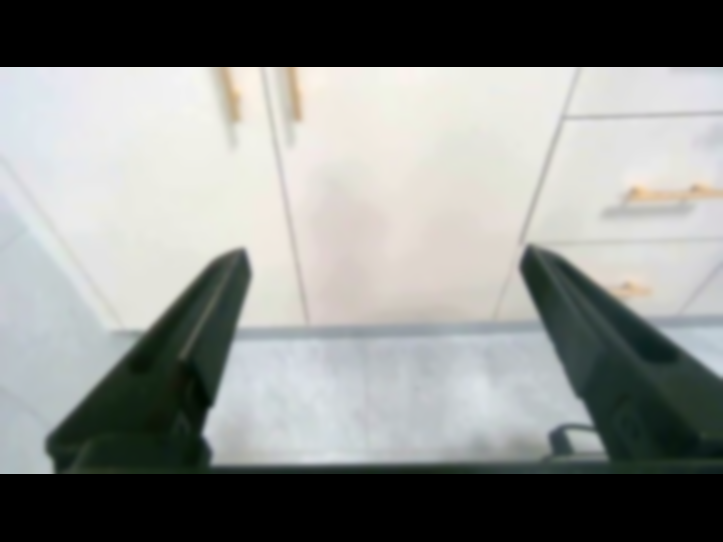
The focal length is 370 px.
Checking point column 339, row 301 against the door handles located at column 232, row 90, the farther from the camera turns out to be point column 339, row 301.
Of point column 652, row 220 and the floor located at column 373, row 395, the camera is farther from the floor located at column 373, row 395.
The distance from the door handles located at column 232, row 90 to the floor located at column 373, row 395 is 0.611 m.
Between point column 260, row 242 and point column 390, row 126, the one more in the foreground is point column 390, row 126.
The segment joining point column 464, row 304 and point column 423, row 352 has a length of 0.166 m.
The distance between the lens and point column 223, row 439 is 0.713 m.
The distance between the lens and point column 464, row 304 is 0.766 m.
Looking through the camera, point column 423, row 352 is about 0.858 m away.
